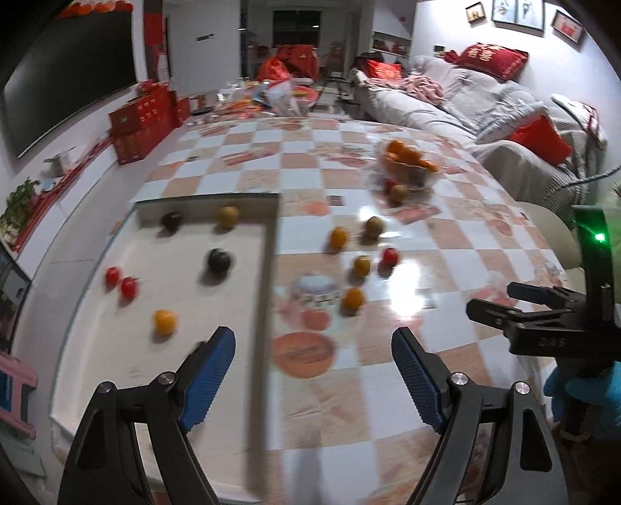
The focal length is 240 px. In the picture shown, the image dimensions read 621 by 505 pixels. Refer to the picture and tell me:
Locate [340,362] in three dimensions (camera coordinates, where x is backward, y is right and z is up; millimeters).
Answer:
(-185, 23, -79)

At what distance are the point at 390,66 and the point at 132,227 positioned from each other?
2985 millimetres

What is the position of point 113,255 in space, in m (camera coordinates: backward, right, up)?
(-0.213, -0.239, 0.012)

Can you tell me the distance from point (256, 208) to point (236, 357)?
17.4 cm

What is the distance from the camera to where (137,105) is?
125.6 centimetres

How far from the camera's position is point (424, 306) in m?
0.221

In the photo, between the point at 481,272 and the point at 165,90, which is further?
the point at 165,90

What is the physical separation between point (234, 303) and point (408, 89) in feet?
7.428

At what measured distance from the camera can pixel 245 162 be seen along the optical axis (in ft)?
1.258

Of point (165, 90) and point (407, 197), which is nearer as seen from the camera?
point (407, 197)

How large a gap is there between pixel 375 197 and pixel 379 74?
2612mm

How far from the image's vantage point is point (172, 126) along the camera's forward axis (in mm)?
2033

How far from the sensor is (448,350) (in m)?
0.191

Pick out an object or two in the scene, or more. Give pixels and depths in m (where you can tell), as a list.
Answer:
- TV (57, 78)
- sofa (486, 109): 1.092 m
- white tray (117, 360): 0.153 m

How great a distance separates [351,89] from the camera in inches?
91.70

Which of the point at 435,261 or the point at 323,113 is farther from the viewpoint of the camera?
the point at 323,113

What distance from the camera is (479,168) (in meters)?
0.471

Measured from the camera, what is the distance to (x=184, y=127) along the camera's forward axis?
2.104 meters
